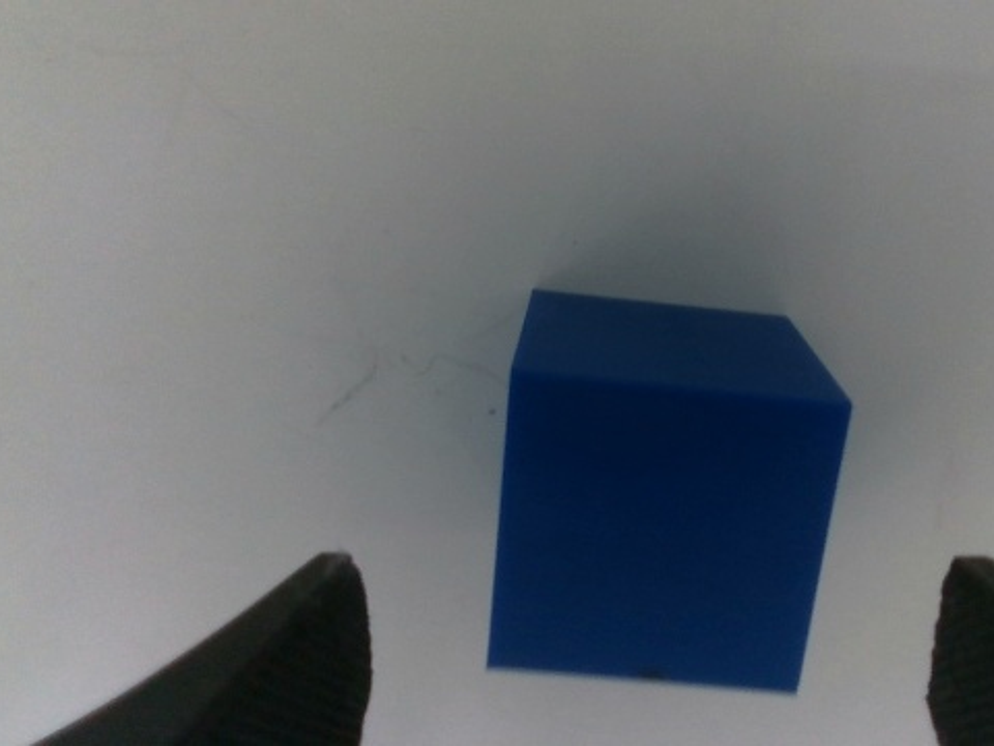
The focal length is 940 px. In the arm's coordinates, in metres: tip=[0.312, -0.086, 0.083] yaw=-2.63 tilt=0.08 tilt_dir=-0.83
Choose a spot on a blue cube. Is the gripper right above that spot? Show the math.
Blue cube: at (665, 488)
Going straight down, the gripper lands at: (652, 542)
Offset right in the picture ≈ 0.001 m
Offset up in the picture ≈ 0.008 m
Picture right, in the arm's axes = (cos(yaw), sin(yaw)) = (cos(-2.63), sin(-2.63)) = (-0.872, -0.490)
Picture up, in the arm's axes = (-sin(yaw), cos(yaw)) = (0.490, -0.872)
Move = offset right * picture right + offset up * picture up = 0.001 * (-0.872, -0.490) + 0.008 * (0.490, -0.872) = (0.003, -0.007) m
New position = tip + move = (0.312, -0.086) + (0.003, -0.007) = (0.315, -0.093) m
Distance to move = sqrt(0.003^2 + (-0.007)^2) = 0.008 m
Lined up (within 0.02 m)? 0.008 < 0.02, so yes
